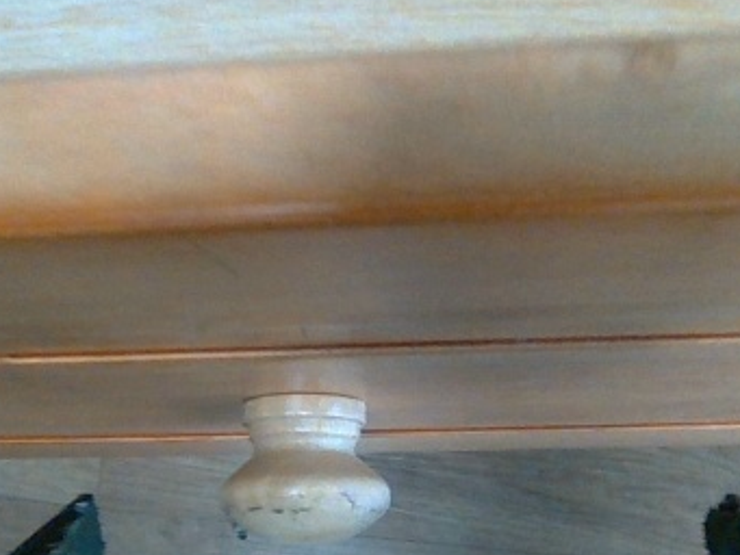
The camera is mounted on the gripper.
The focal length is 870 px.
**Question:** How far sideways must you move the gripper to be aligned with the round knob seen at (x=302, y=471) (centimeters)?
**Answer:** 1.0 left

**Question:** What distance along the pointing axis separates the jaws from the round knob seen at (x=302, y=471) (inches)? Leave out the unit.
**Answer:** 0.7

